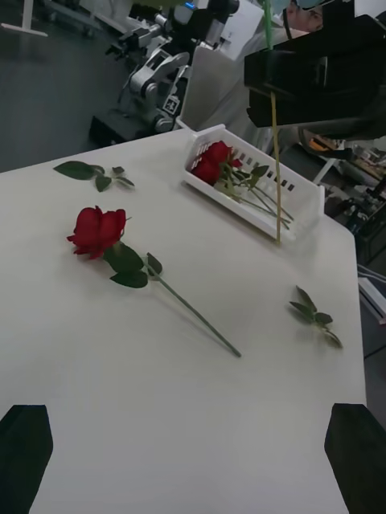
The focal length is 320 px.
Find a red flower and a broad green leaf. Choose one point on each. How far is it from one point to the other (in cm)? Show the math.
Red flower: at (92, 230), depth: about 43.7 cm
Broad green leaf: at (78, 170), depth: about 63.4 cm
Gap across the image: about 16.5 cm
Depth gap = 63.4 - 43.7 = 19.7 cm
Straight-line distance = sqrt(gap across the image^2 + depth gap^2) = sqrt(16.5^2 + 19.7^2) = 25.7 cm
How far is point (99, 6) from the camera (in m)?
5.577
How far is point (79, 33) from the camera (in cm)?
480.2
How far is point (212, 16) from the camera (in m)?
1.969
